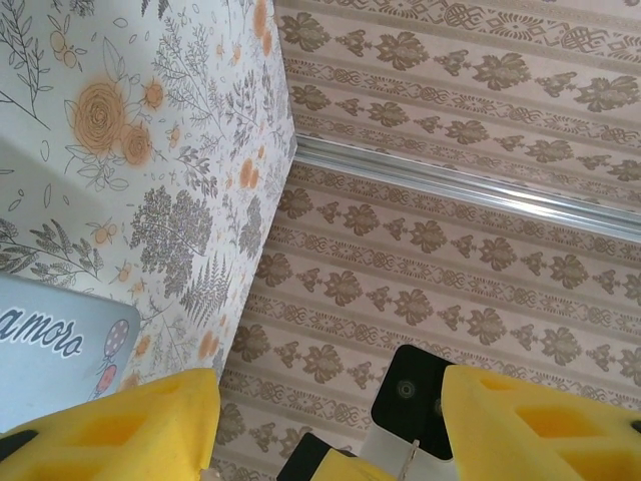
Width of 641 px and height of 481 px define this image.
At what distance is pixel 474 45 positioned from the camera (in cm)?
48.5

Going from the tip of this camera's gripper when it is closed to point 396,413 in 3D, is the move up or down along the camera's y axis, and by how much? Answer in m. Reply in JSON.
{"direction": "down", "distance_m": 0.045}

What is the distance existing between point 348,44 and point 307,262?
0.384 m

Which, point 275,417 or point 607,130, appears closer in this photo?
point 607,130

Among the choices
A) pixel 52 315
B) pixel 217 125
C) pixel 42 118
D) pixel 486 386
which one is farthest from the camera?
pixel 217 125

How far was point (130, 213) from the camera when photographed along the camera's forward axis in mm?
289

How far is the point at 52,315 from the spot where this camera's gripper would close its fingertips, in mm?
103

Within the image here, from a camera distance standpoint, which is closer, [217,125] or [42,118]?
[42,118]

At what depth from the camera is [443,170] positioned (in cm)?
76.8

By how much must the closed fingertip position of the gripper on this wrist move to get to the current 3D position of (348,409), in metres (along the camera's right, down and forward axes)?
(0.040, 0.256, 0.577)

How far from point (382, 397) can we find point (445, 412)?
0.308 ft

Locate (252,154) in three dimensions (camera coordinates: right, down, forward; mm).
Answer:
(-96, -116, 525)

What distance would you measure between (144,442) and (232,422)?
67.8 cm

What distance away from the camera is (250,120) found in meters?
0.484

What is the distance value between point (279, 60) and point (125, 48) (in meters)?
0.327

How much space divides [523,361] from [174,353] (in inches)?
23.09

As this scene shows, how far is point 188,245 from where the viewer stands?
0.401 m

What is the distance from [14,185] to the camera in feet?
0.623

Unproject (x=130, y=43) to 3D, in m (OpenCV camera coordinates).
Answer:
(-0.122, -0.124, 0.243)

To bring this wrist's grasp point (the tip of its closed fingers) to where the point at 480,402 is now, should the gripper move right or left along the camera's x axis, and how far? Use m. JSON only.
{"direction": "right", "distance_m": 0.028}

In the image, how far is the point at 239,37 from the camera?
39.3 cm

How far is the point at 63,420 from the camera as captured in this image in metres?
0.068

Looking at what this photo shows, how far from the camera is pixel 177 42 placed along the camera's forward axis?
291 mm

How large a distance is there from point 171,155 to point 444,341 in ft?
1.867

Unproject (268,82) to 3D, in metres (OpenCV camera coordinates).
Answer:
(-0.072, -0.208, 0.511)

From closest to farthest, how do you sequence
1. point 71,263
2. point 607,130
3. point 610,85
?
point 71,263
point 610,85
point 607,130

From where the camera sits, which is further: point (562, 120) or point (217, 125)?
point (562, 120)
